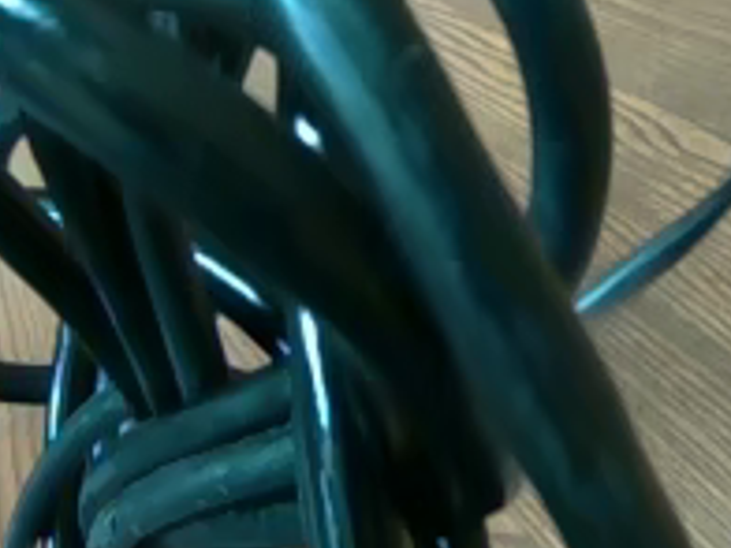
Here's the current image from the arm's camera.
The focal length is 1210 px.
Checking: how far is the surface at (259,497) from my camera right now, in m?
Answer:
0.097 metres
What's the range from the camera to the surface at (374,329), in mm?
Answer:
73 millimetres
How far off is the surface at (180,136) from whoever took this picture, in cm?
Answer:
6.9 centimetres
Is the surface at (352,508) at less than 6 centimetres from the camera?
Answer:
no
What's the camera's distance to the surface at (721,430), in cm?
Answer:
38.2 centimetres
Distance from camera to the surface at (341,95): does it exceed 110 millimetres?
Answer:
no
